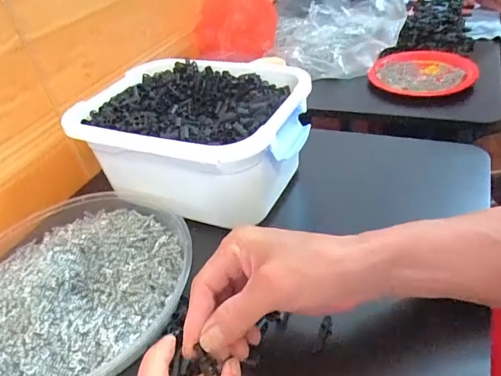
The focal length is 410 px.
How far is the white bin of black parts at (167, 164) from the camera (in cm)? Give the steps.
Edges: (61, 126), (310, 126)
Actual size ≈ 29.3 cm
Size in the image = 310 − 61 = 249 px
Depth = focal length × actual size ÷ size in the image = 410 × 29.3 ÷ 249 = 48.2 cm
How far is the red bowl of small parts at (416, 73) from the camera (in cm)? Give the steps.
Edges: (367, 73), (479, 73)
Actual size ≈ 18.7 cm
Size in the image = 479 − 367 = 112 px
Depth = focal length × actual size ÷ size in the image = 410 × 18.7 ÷ 112 = 68.5 cm
